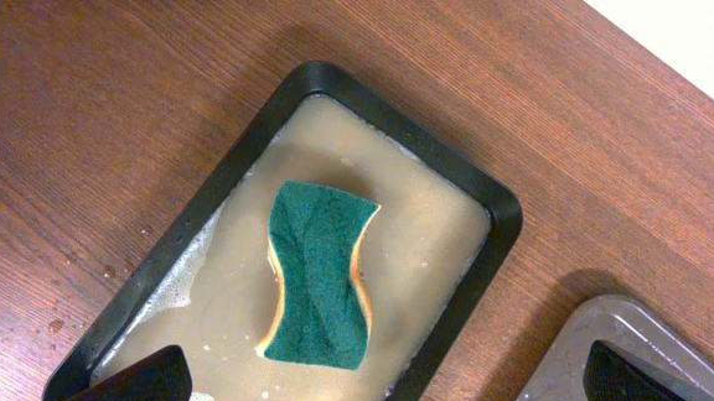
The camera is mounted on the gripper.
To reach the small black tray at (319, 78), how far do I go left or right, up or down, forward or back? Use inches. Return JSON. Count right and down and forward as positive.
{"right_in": -2.0, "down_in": -1.6, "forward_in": 8.9}
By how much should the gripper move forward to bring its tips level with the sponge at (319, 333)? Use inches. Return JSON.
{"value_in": 5.0}
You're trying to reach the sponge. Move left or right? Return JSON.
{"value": "left"}
